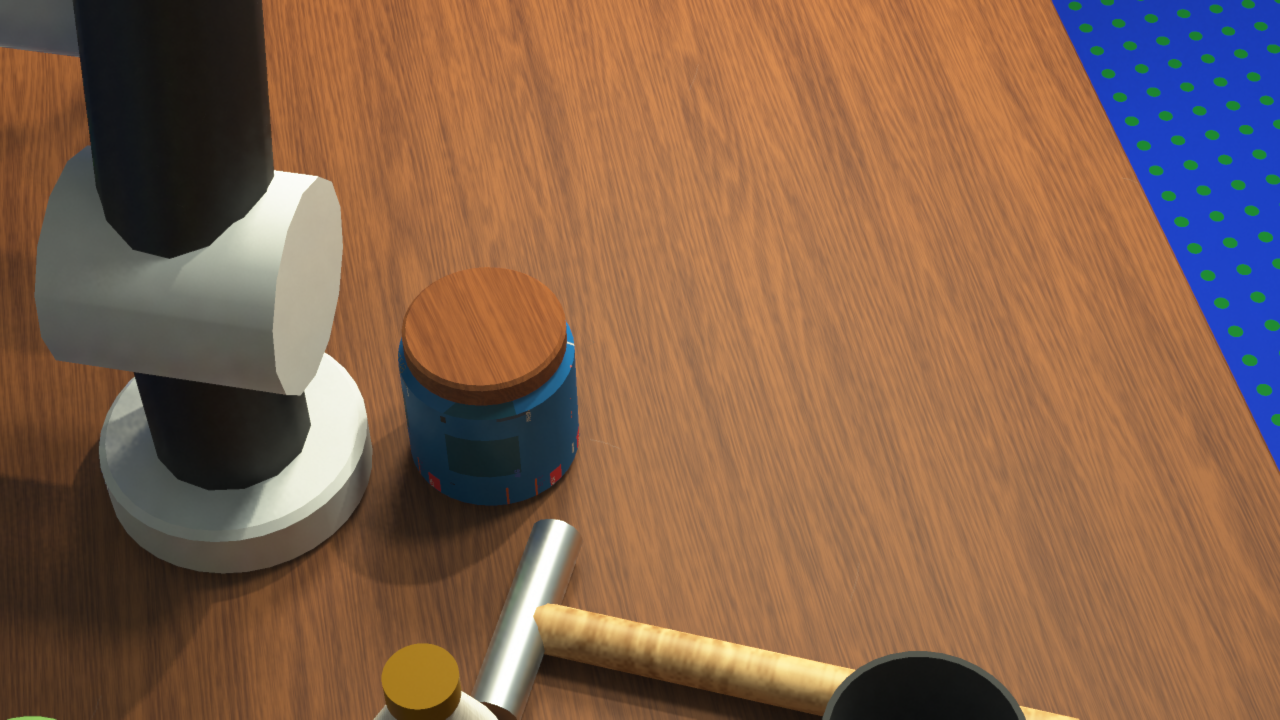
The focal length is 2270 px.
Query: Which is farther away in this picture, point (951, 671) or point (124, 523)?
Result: point (124, 523)
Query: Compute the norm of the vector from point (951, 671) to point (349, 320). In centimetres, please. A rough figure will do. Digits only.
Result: 43
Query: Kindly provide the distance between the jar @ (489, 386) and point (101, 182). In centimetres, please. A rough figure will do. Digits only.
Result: 21
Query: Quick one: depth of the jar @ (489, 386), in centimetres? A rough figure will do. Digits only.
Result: 110
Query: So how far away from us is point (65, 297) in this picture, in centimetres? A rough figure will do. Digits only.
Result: 103
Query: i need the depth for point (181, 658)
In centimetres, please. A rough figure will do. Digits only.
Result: 112
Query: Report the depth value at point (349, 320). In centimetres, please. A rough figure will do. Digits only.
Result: 126
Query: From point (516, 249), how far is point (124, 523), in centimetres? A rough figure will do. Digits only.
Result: 28
